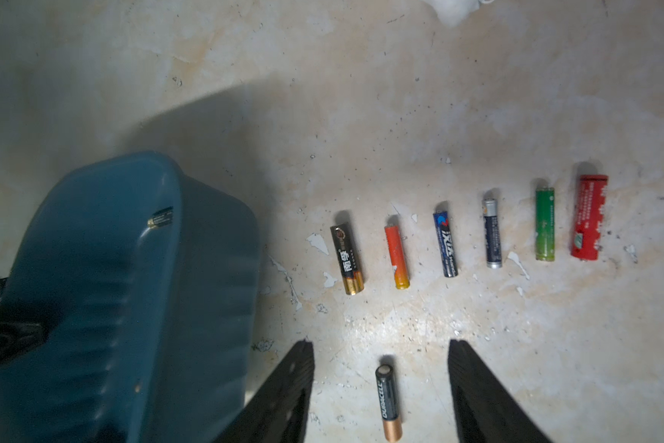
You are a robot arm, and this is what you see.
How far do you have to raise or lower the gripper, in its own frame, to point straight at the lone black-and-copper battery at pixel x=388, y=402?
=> 0.112 metres down
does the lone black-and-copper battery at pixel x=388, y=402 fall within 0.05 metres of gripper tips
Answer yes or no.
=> no
